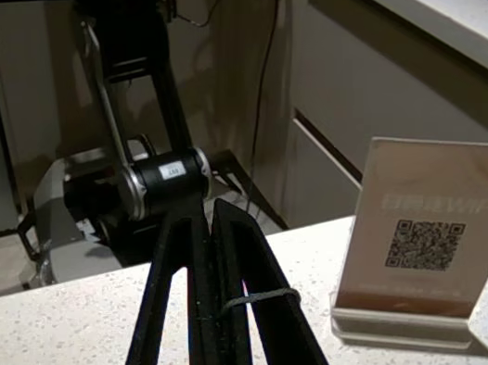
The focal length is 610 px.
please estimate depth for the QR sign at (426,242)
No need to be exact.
41 cm.
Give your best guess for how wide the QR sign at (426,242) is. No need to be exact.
4 cm.
